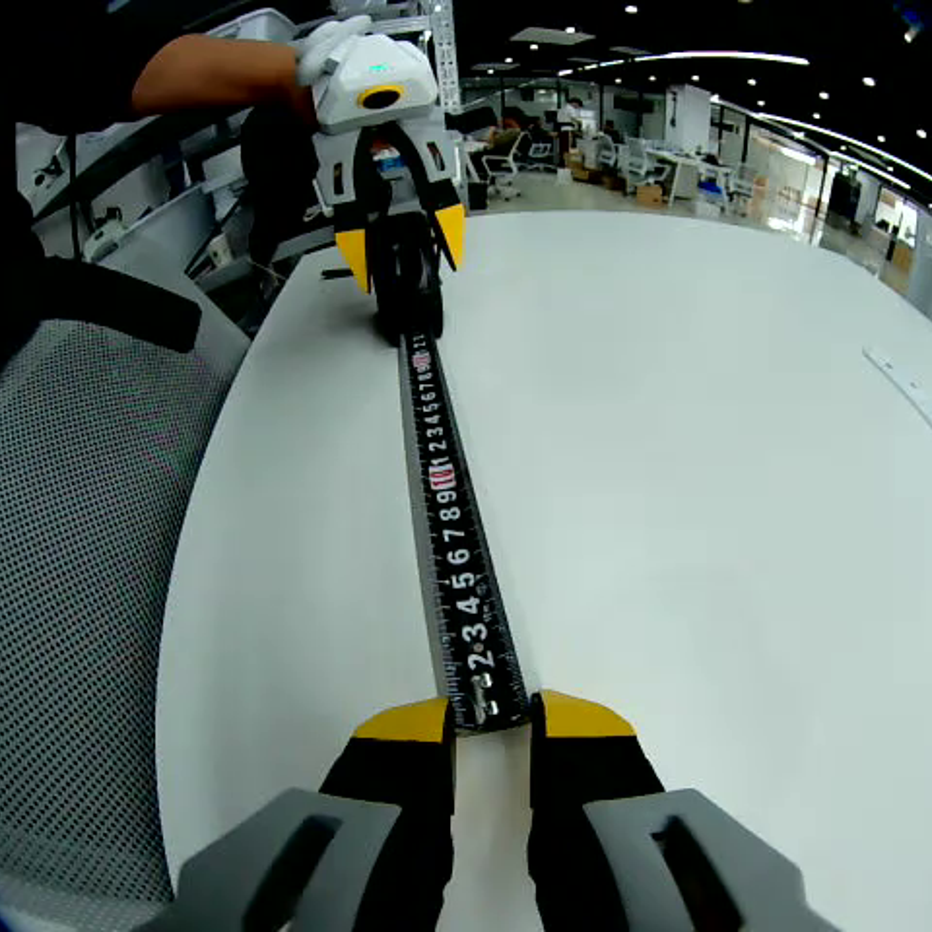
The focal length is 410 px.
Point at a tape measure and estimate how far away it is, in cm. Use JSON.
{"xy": [486, 694], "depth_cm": 11.7}
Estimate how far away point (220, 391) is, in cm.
28.4
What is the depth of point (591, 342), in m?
0.26
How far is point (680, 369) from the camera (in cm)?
23.5
